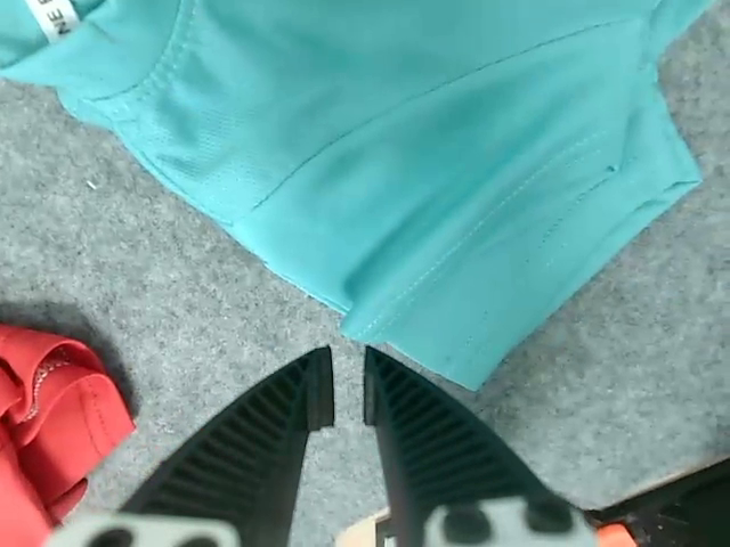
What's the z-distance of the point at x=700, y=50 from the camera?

170 mm

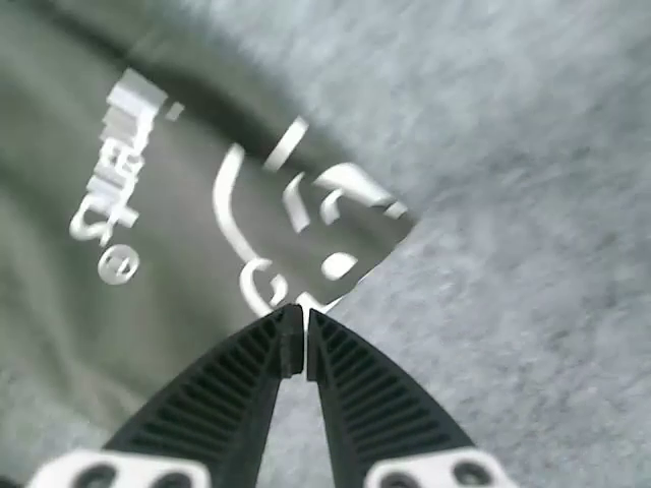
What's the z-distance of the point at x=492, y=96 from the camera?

157 mm

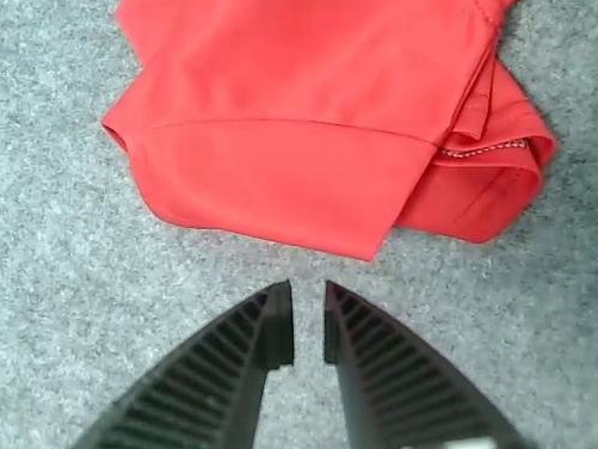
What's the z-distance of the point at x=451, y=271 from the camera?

232 mm

